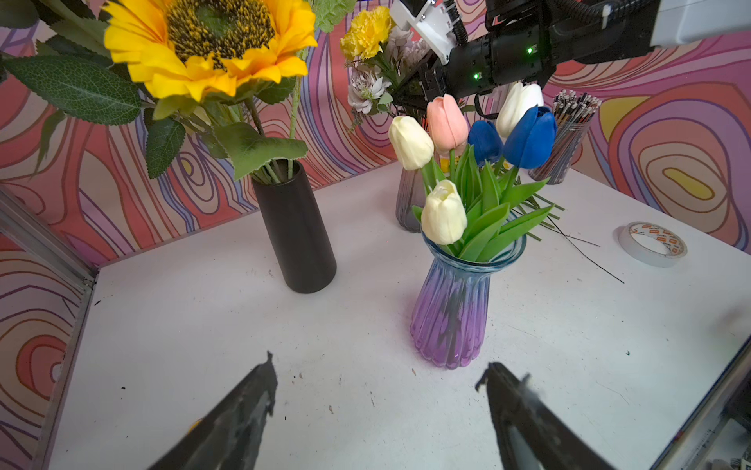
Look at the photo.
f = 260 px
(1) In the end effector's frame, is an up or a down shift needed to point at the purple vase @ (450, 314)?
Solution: Move the gripper down.
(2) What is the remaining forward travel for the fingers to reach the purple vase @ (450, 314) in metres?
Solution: That'd be 0.169 metres.
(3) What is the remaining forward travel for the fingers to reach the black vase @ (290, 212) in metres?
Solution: That'd be 0.275 metres.
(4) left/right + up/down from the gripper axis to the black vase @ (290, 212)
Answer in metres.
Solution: It's 0.120 metres left and 0.056 metres down in the gripper's frame.
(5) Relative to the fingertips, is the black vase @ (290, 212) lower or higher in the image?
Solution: The black vase @ (290, 212) is higher in the image.
